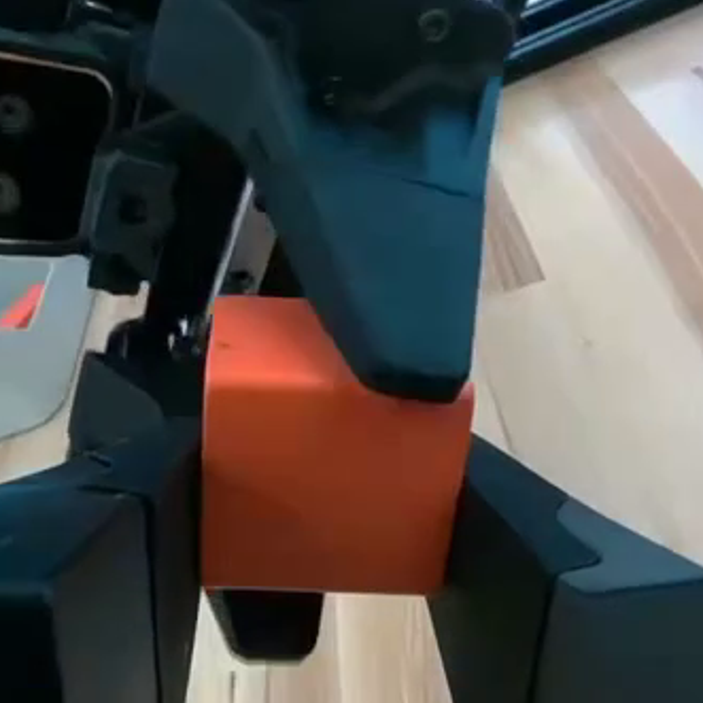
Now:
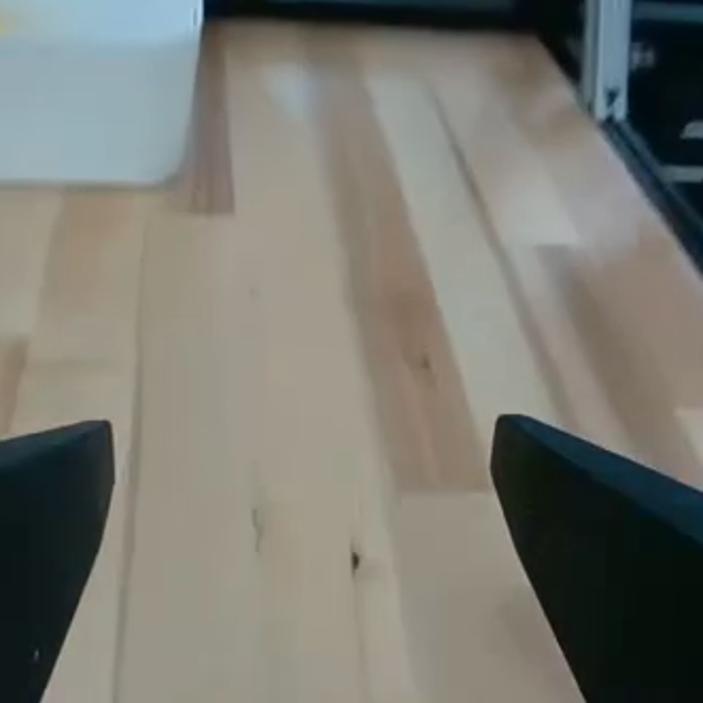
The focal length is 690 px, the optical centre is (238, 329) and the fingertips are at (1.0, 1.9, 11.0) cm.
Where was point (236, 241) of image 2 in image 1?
[554, 302]
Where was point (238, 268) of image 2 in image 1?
[565, 326]
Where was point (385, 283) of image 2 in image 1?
out of view
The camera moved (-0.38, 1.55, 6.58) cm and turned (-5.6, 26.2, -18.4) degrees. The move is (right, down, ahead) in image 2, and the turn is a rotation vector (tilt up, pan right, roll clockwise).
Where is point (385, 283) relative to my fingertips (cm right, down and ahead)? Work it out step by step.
Same point in image 1: out of view, so can't triangulate
Depth: about 32.5 cm
Right of the camera = (x - centre x) * depth / focal length = (385 - 238) * 32.5 / 690 = 6.9 cm
Down from the camera = (y - centre y) * depth / focal length = (283 - 329) * 32.5 / 690 = -2.2 cm
From the fingertips = (right, down, depth) - fingertips = (6.9, -2.2, 32.5) - (1.0, 1.9, 11.0) = (5.9, -4.1, 21.5) cm
Between the fingers? no
